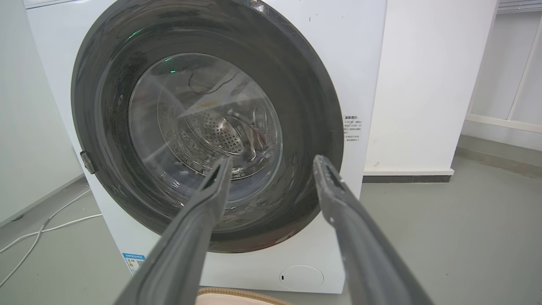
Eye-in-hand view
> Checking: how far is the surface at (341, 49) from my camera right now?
30.2 cm, roughly.
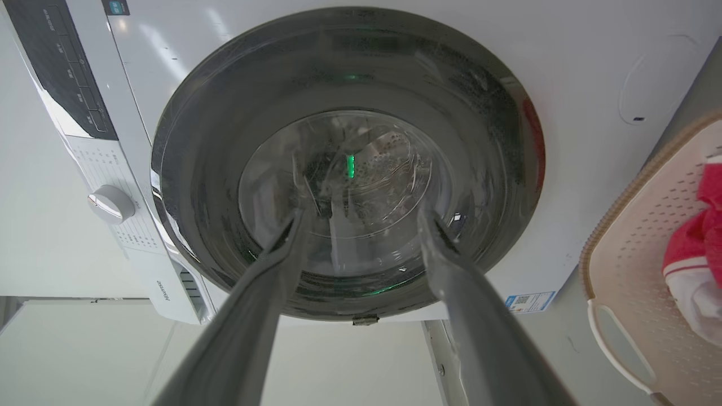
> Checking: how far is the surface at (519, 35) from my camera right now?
29.0 cm, roughly.
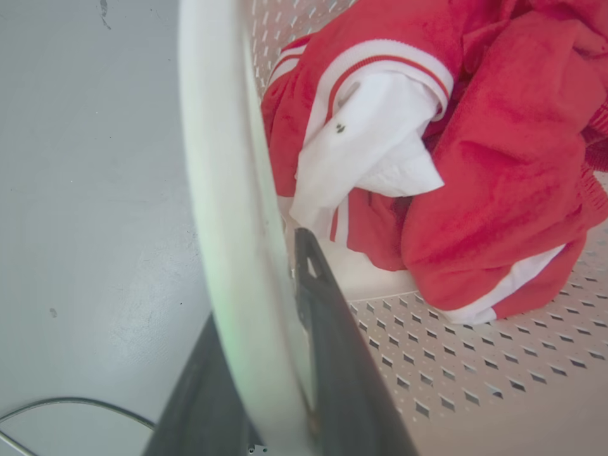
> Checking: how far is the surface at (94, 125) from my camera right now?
40.4 cm, roughly.
